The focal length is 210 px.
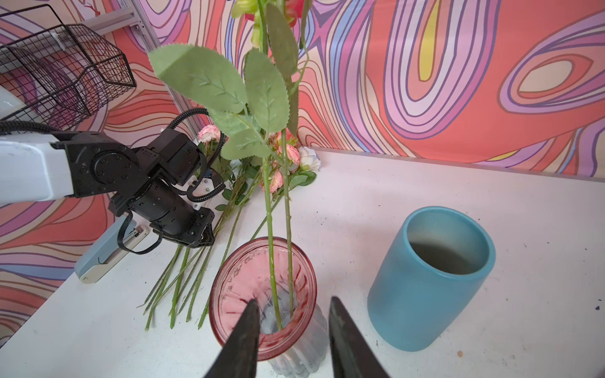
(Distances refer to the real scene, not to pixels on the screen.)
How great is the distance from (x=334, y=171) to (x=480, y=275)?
1.428 ft

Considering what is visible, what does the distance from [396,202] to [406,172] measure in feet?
0.330

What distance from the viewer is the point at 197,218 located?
385 millimetres

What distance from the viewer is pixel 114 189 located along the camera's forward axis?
262 millimetres

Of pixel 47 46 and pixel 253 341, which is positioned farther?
pixel 47 46

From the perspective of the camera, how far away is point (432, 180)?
0.508 meters

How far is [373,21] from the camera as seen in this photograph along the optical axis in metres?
0.445

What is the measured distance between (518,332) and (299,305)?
35.2 centimetres

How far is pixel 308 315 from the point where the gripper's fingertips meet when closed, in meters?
0.102

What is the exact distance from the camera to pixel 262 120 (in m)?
0.153

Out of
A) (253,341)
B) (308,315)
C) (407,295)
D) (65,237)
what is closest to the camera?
(253,341)

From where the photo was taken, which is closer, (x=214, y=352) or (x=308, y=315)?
(x=308, y=315)

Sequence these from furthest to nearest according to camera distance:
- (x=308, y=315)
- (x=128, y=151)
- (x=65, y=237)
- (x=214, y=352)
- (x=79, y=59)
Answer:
(x=65, y=237) > (x=79, y=59) > (x=214, y=352) > (x=128, y=151) > (x=308, y=315)

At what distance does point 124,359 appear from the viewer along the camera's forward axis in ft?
1.217

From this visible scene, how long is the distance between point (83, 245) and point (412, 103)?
924 mm

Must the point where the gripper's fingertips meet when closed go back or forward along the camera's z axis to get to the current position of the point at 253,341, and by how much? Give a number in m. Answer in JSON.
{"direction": "back", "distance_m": 0.024}

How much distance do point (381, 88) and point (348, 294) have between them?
44.7 cm

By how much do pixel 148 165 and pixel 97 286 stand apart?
38.6 centimetres

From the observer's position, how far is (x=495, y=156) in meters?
0.511

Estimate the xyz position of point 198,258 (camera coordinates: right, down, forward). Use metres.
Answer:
(-0.208, 0.145, 0.474)

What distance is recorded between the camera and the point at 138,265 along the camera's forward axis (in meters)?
0.493

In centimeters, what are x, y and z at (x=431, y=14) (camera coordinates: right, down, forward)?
(26.8, -31.1, 40.6)

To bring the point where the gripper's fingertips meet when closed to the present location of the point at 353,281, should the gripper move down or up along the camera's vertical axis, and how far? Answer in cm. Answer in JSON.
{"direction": "down", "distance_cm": 10.9}

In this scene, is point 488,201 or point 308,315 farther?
point 488,201

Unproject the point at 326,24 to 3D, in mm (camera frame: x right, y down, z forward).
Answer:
(78, -346, 479)

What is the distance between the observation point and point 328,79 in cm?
55.4

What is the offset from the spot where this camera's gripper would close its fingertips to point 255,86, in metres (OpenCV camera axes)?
(-0.024, -0.112, 0.041)
